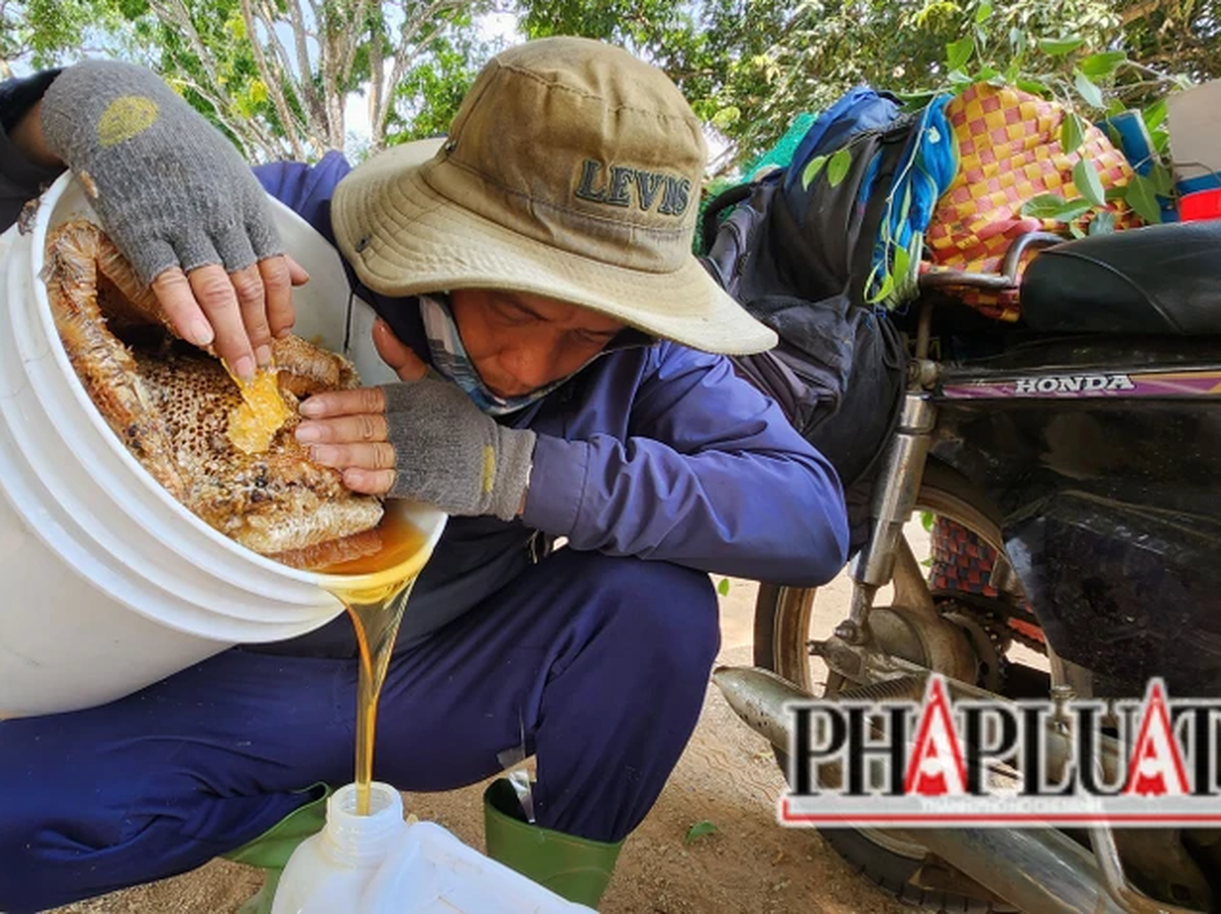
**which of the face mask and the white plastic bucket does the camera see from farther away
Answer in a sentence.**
The face mask, it's more distant.

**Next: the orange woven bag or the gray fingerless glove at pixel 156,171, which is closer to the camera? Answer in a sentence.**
The closer one is the gray fingerless glove.

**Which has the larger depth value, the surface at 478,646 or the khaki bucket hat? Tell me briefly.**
The surface at 478,646.

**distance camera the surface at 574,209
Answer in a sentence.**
The surface at 574,209 sits about 66.2 centimetres away.

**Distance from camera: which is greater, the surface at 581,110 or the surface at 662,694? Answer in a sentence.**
The surface at 662,694 sits farther back.

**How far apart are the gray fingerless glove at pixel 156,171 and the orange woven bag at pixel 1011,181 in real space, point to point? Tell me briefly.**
83.5 centimetres

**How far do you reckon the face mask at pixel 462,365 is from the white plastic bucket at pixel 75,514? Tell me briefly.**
Approximately 30.3 centimetres.

